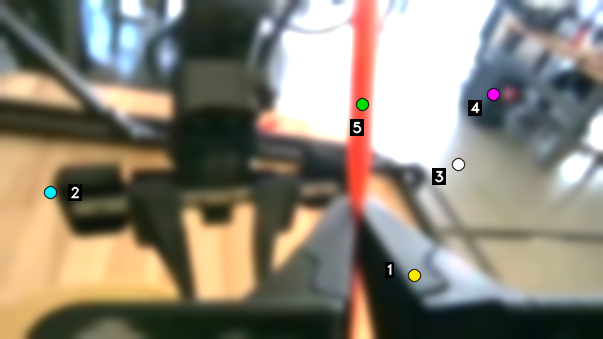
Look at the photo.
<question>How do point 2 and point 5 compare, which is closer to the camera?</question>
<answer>Point 5.</answer>
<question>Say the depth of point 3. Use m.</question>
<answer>2.8 metres.</answer>
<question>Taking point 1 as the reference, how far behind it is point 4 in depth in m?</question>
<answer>3.2 metres.</answer>
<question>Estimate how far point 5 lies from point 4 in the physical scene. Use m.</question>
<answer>3.7 metres.</answer>
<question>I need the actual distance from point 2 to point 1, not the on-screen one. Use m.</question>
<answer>0.6 metres.</answer>
